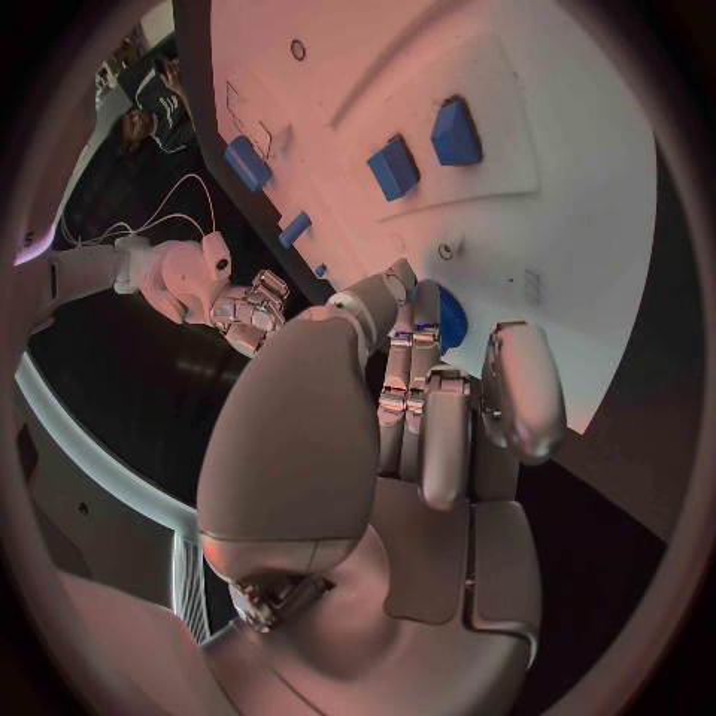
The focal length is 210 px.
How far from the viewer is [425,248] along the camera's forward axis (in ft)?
0.451

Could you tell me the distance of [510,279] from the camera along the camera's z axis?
0.098 metres

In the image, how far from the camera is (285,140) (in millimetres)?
141

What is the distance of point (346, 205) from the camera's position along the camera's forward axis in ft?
0.539

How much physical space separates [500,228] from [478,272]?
1.32 inches

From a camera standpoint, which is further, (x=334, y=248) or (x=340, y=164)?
(x=334, y=248)

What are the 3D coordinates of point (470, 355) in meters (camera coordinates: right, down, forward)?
(0.111, -0.002, 0.188)

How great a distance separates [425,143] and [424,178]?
16mm

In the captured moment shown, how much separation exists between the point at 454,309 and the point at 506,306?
4.2 cm

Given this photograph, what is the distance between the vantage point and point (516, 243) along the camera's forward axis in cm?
8.0

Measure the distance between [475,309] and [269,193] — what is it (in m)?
0.308

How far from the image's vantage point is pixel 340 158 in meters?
0.120

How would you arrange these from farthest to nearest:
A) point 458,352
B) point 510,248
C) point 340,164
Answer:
point 458,352 > point 340,164 > point 510,248

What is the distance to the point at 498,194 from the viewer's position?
67 millimetres

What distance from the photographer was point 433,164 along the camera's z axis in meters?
0.079

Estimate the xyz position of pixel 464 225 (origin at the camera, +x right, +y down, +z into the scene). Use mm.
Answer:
(61, -62, 100)

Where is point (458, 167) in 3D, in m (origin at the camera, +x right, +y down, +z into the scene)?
(0.045, -0.070, 0.071)

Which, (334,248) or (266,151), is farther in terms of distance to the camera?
(334,248)

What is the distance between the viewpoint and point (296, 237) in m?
0.208

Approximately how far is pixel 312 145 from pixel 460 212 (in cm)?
12.8

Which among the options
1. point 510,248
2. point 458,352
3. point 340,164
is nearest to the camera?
point 510,248

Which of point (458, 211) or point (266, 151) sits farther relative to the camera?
point (266, 151)

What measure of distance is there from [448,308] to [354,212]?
0.106 m
